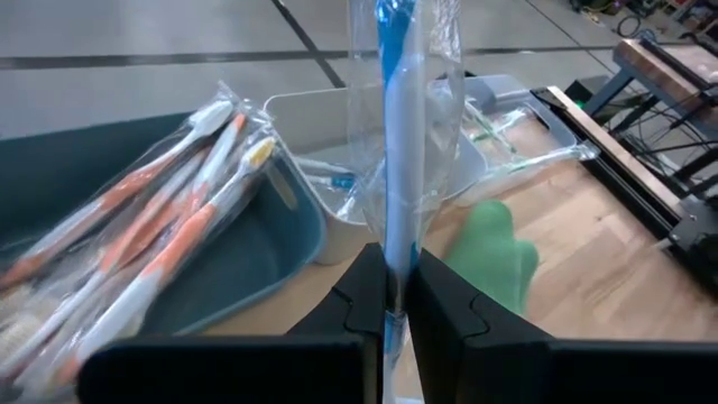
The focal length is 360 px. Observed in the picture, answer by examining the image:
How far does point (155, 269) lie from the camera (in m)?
0.213

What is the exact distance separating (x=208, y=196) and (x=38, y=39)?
178.9 cm

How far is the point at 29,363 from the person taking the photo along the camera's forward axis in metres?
0.178

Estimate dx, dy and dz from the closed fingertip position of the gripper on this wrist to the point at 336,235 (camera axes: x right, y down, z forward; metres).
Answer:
(-0.029, 0.003, 0.159)

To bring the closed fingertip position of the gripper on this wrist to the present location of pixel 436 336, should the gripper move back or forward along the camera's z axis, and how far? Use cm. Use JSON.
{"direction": "back", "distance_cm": 4.1}

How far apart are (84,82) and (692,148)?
3.492 meters

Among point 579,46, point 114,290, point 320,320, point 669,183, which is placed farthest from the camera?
point 579,46

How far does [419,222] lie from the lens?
0.087 meters

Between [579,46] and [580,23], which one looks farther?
[580,23]

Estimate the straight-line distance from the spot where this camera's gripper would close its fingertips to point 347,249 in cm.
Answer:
19.4

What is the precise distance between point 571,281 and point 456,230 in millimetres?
157

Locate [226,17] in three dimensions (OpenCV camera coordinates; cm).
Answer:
(-75.0, -104.0, 200.2)

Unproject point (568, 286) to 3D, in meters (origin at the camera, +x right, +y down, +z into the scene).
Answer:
(0.239, 0.095, 0.417)

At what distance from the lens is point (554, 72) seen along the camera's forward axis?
3342 mm

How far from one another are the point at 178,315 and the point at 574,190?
552 mm

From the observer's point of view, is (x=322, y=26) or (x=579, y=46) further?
(x=579, y=46)

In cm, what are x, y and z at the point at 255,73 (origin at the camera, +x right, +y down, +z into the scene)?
(-52.8, -65.4, 180.4)

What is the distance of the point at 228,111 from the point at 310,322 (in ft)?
0.782

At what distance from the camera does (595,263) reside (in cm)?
46.1

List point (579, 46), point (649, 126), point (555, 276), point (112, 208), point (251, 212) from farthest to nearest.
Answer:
point (579, 46) → point (649, 126) → point (555, 276) → point (251, 212) → point (112, 208)

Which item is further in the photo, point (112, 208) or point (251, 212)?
point (251, 212)

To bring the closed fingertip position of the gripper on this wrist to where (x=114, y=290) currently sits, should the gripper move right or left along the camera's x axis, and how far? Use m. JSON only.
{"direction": "left", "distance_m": 0.152}

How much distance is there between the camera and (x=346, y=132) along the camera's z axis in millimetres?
404

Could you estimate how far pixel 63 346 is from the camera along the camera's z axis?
0.613ft

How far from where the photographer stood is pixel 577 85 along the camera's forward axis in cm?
196.6

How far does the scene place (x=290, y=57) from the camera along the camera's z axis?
6.555 feet

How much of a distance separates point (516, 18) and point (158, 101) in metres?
3.878
